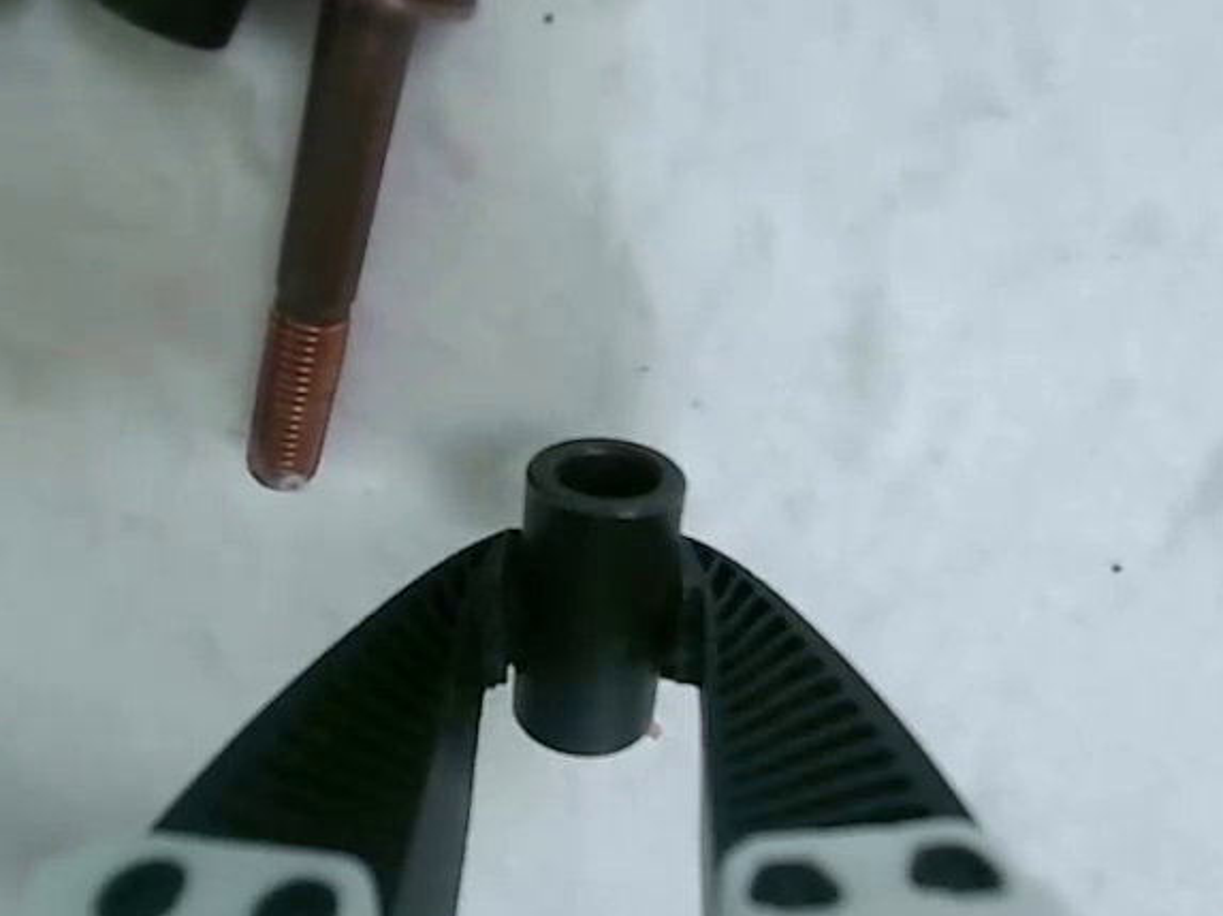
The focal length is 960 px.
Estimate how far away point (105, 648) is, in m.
0.158
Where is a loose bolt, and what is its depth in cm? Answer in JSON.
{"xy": [331, 212], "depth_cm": 11.7}
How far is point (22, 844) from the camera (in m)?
0.177
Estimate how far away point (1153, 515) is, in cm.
14.4
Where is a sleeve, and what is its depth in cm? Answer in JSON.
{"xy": [598, 660], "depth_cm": 12.1}
